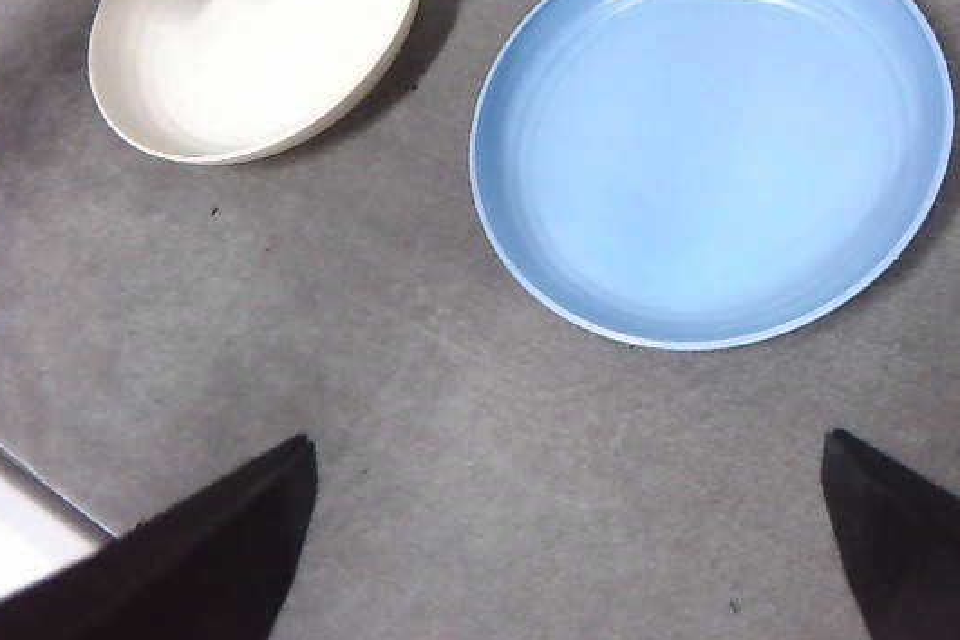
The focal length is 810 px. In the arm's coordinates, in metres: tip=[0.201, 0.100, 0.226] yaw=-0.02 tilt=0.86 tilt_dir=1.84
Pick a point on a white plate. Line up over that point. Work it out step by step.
White plate: at (268, 4)
Going straight down, the gripper lands at: (737, 573)
Offset right in the picture ≈ -0.233 m
Offset up in the picture ≈ 0.300 m
Picture right, in the arm's axes = (cos(yaw), sin(yaw)) = (cos(-0.02), sin(-0.02)) = (1.000, -0.020)
Picture up, in the arm's axes = (-sin(yaw), cos(yaw)) = (0.020, 1.000)
Move = offset right · picture right + offset up · picture up = -0.233 · (1.000, -0.020) + 0.300 · (0.020, 1.000) = (-0.227, 0.305) m
Goal = tip + move = (0.201, 0.100) + (-0.227, 0.305) = (-0.026, 0.405) m
Distance to move = √((-0.227)² + 0.305²) = 0.380 m
Lined up before moving (within 0.02 m)? 0.380 ≥ 0.02, so no
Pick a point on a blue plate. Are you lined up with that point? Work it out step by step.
Blue plate: at (718, 131)
Going straight down, the gripper lands at: (737, 573)
Offset right in the picture ≈ 0.007 m (measured in the arm's xy plane; from this camera angle, the point appears left of the landing spot)
Offset up in the picture ≈ 0.182 m
Picture right, in the arm's axes = (cos(yaw), sin(yaw)) = (cos(-0.02), sin(-0.02)) = (1.000, -0.020)
Picture up, in the arm's axes = (-sin(yaw), cos(yaw)) = (0.020, 1.000)
Move = offset right · picture right + offset up · picture up = 0.007 · (1.000, -0.020) + 0.182 · (0.020, 1.000) = (0.011, 0.182) m
Goal = tip + move = (0.201, 0.100) + (0.011, 0.182) = (0.212, 0.282) m
Distance to move = √(0.011² + 0.182²) = 0.182 m
Lined up (within 0.02 m)? 0.182 ≥ 0.02, so no
